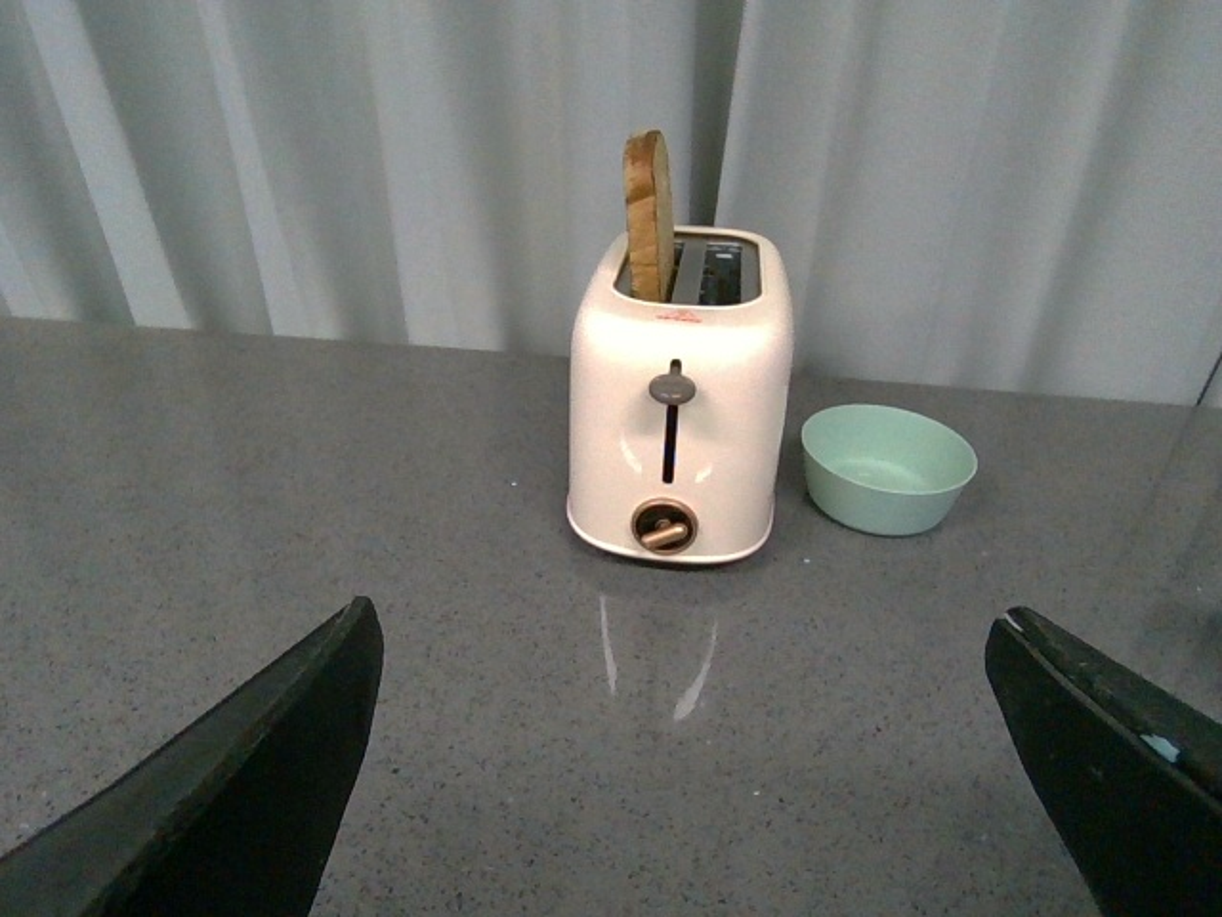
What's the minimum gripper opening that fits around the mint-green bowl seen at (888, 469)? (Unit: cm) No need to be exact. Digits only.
11

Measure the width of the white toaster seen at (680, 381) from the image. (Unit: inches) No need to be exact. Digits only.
5

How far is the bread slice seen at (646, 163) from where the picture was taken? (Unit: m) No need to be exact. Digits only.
0.44

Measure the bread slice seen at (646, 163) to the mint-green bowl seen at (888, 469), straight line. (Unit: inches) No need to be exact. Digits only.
12

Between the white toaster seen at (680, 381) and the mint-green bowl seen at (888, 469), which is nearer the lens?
white toaster

